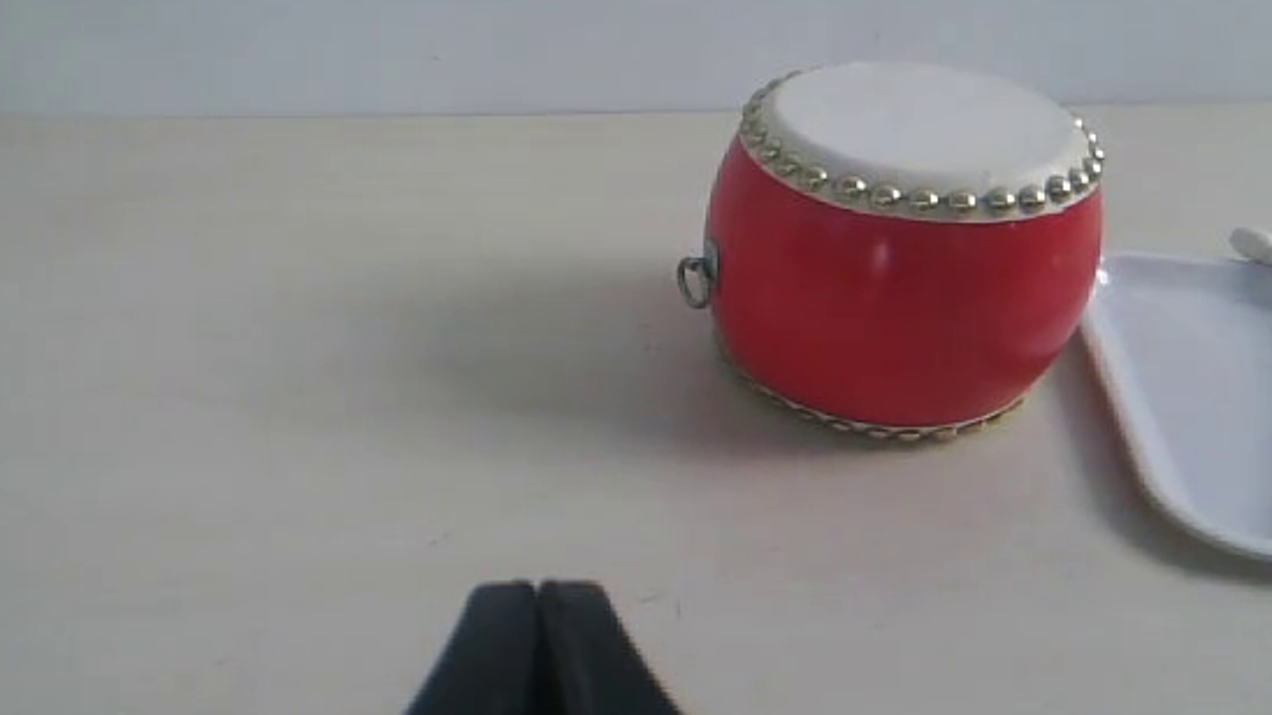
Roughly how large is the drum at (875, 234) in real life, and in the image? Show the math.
True size ≈ 13.4 cm
Endpoints: (721, 170), (1078, 319)
Size in the image = √((1078 - 721)² + (319 - 170)²) = 387 px
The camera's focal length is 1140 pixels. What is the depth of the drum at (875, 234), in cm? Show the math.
Distance = focal length × true size / size in the image = 1140 × 13.4 / 387 = 39.5 cm
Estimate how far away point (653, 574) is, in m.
0.363
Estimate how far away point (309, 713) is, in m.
0.319
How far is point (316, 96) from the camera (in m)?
0.647
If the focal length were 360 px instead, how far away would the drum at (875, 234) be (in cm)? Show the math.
Distance = focal length × true size / size in the image = 360 × 13.4 / 387 = 12.5 cm
